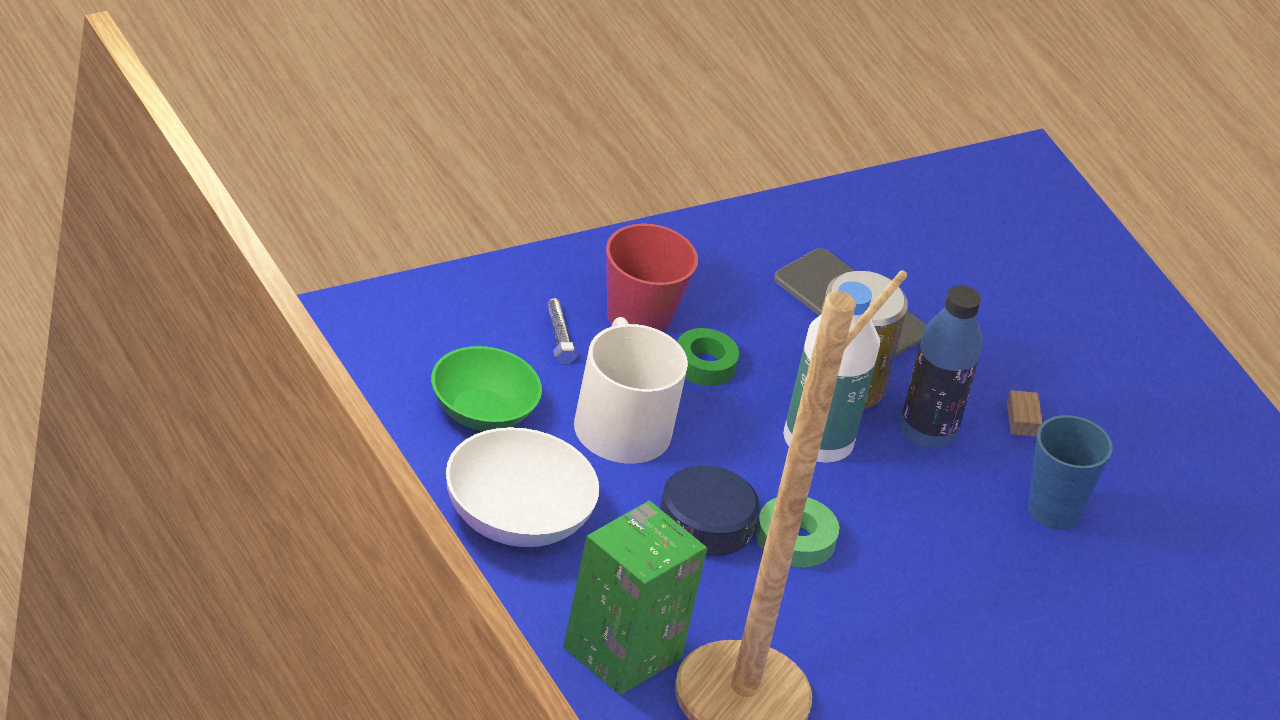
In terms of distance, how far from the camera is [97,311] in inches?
172.13

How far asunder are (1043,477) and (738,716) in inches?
15.82

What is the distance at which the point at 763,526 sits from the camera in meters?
4.435

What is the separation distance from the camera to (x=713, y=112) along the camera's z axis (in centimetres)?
599.1

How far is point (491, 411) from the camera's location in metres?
4.512

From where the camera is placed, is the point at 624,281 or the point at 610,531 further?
the point at 624,281

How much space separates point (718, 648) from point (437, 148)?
1641 millimetres

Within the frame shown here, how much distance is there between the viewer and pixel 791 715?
4275 millimetres

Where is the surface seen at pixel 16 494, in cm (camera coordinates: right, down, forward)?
(-65.2, 14.1, 532.4)

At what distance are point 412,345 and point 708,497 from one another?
12.84 inches

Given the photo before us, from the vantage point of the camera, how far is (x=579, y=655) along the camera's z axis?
4.298 m

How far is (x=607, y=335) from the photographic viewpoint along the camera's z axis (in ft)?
14.749

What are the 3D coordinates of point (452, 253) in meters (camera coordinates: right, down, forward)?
(-0.211, -0.120, 5.725)

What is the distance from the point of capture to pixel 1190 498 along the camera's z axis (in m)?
4.582

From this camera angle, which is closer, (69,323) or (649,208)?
(69,323)

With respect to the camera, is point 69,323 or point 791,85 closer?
point 69,323

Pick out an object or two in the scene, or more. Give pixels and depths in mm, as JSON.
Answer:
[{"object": "bowl", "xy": [521, 486], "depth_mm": 4445}]

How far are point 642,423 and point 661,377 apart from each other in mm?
75
